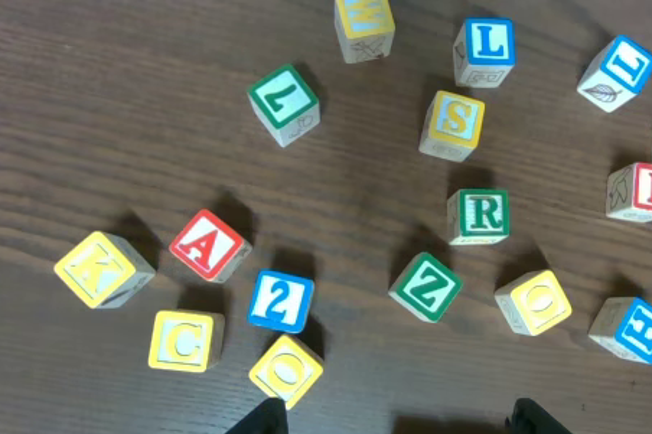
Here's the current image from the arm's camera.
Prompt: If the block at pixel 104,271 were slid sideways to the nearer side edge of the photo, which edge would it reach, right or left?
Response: left

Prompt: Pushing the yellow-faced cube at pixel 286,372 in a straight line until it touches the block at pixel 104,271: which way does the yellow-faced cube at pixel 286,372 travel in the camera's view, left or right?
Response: left

